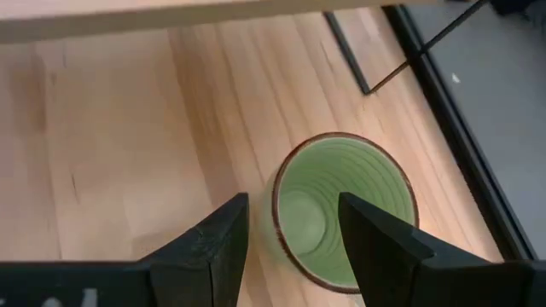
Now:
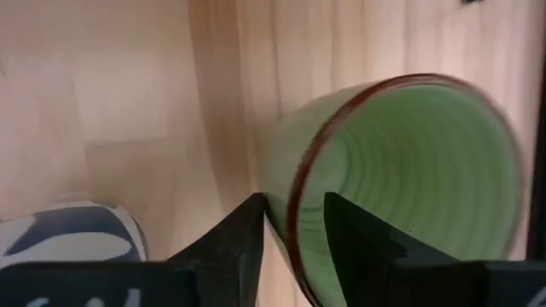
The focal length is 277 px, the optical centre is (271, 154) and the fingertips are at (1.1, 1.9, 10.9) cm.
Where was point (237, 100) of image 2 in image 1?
[235, 188]
